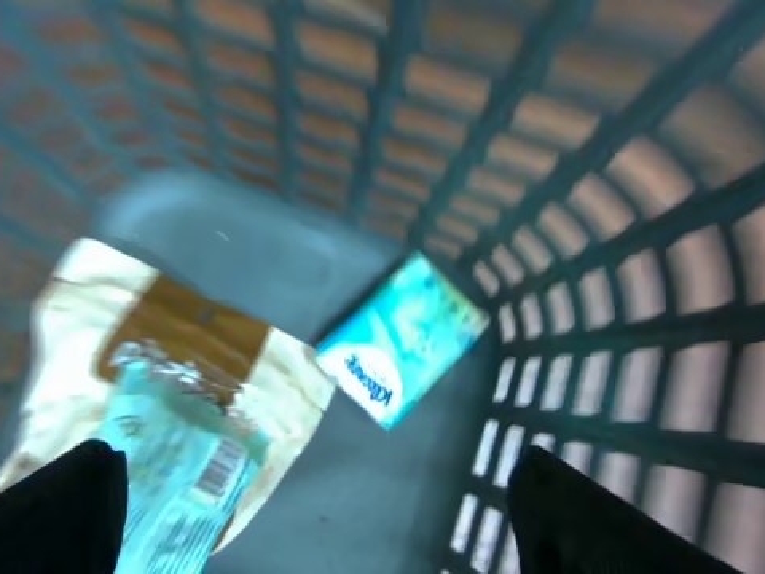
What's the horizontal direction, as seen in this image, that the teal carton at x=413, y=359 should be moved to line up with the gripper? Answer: left
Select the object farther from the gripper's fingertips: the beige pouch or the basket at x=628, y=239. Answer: the beige pouch
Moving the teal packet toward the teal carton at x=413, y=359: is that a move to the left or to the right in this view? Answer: right
